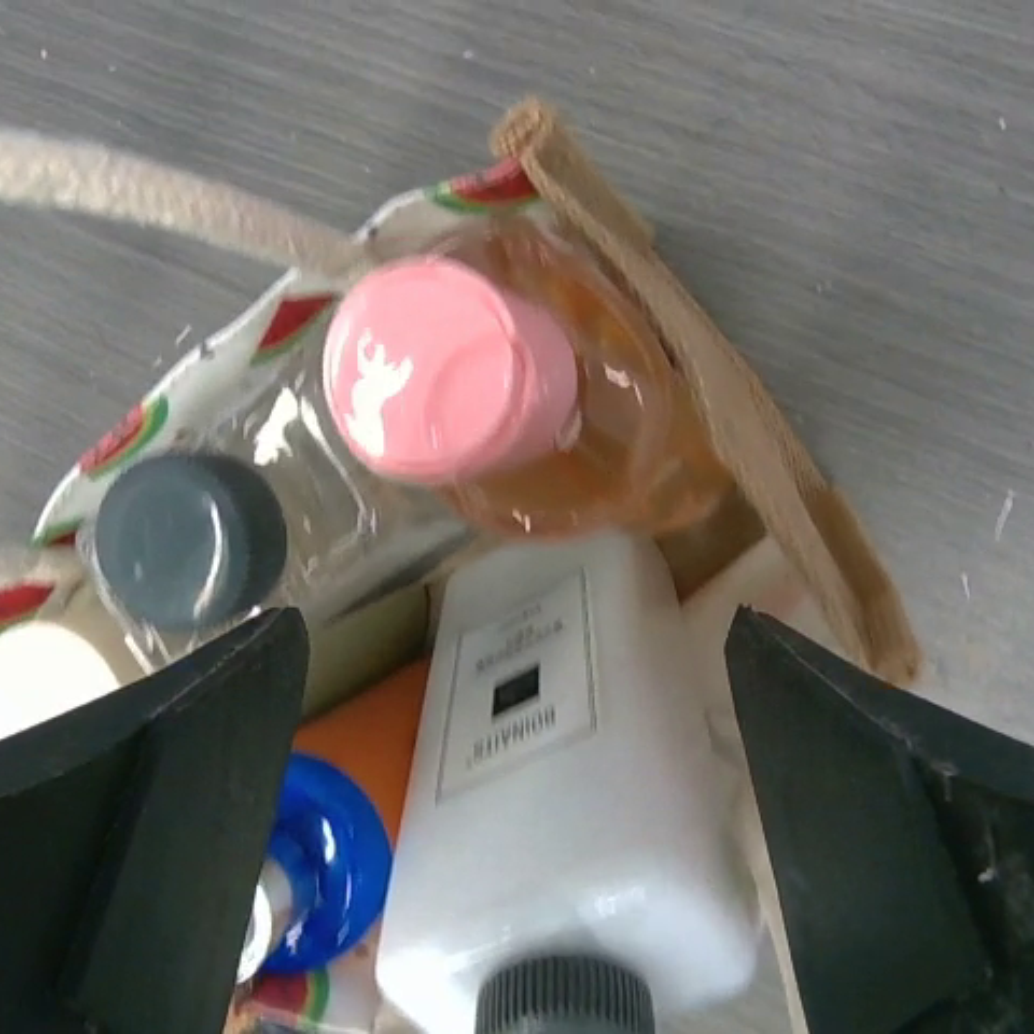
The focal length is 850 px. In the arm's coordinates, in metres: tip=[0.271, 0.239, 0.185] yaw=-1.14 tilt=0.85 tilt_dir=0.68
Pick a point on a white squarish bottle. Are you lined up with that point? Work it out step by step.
White squarish bottle: at (550, 800)
Going straight down, the gripper lands at: (615, 567)
Offset right in the image ≈ -0.002 m
Offset up in the image ≈ -0.044 m
Image right, in the arm's axes = (cos(yaw), sin(yaw)) = (cos(-1.14), sin(-1.14)) = (0.418, -0.909)
Image up, in the arm's axes = (-sin(yaw), cos(yaw)) = (0.909, 0.418)
Move = offset right × image right + offset up × image up = -0.002 × (0.418, -0.909) + (-0.044) × (0.909, 0.418) = (-0.041, -0.017) m
Target = tip + move = (0.271, 0.239) + (-0.041, -0.017) = (0.230, 0.222) m
Length of the move = √((-0.041)² + (-0.017)²) = 0.044 m
Lined up (within 0.02 m)? 0.044 ≥ 0.02, so no
